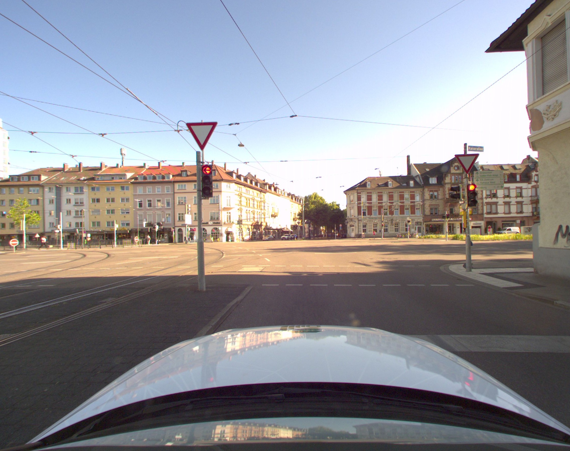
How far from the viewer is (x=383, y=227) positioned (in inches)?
2028

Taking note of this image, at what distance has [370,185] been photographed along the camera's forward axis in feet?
187

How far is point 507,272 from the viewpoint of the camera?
25.4 ft

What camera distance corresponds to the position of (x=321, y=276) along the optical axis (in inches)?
318

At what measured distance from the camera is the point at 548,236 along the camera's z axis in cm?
689

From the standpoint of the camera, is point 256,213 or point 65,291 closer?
point 65,291

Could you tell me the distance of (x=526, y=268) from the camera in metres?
8.27

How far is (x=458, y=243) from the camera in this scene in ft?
75.5

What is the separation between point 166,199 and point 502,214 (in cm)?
7792

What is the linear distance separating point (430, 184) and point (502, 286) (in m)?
57.6

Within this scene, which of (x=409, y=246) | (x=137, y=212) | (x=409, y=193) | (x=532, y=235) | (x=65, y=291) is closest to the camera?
(x=65, y=291)

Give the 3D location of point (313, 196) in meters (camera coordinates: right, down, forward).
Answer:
(7.97, -7.94, 68.43)

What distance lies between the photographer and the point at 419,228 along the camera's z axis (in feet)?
183

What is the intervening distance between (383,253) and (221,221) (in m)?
48.2

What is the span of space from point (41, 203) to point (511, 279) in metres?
84.8

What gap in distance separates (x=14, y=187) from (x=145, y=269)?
78.3 metres

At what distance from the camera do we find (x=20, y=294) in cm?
658

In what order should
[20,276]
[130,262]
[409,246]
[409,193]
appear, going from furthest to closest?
[409,193]
[409,246]
[130,262]
[20,276]

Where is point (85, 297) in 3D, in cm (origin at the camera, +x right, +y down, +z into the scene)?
(-463, 166, 599)

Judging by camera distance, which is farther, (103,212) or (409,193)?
(103,212)

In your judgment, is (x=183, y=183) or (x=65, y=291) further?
(x=183, y=183)

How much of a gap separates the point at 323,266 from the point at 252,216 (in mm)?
60299

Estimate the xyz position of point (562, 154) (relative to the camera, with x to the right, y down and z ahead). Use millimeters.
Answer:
(7605, -1931, 6450)
